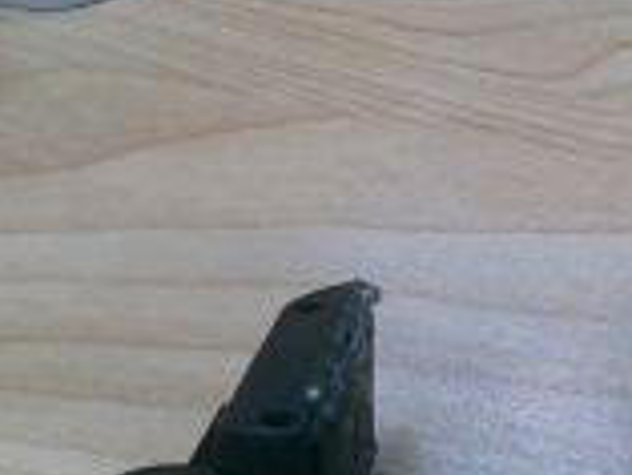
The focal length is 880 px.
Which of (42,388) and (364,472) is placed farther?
(42,388)

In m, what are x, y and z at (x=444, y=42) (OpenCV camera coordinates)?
(0.022, -0.033, 0.152)

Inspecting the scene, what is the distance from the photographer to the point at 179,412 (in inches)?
4.68

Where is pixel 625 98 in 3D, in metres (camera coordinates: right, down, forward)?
(0.050, -0.022, 0.137)

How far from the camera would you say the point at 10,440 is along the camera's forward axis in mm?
121

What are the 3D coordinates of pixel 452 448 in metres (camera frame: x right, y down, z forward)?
(0.017, 0.027, 0.108)

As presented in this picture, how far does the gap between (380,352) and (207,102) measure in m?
0.06

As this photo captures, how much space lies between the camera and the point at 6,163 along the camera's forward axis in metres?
0.15

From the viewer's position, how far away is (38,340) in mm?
130

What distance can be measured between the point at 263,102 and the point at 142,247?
0.03 meters

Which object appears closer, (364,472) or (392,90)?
(364,472)

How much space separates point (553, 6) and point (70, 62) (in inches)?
3.34

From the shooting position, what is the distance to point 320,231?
0.434 ft

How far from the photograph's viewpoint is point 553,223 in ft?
0.41

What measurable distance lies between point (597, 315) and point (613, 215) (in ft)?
0.06

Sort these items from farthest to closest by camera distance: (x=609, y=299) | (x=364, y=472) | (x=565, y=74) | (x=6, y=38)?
(x=6, y=38)
(x=565, y=74)
(x=609, y=299)
(x=364, y=472)

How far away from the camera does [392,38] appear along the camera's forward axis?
0.15 meters

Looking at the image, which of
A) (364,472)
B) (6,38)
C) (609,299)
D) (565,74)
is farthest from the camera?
(6,38)

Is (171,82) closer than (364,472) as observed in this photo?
No

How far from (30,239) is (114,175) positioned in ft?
0.05

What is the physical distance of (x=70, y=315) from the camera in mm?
132

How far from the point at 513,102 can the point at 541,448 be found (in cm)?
6.0

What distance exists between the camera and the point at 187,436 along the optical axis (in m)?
0.12
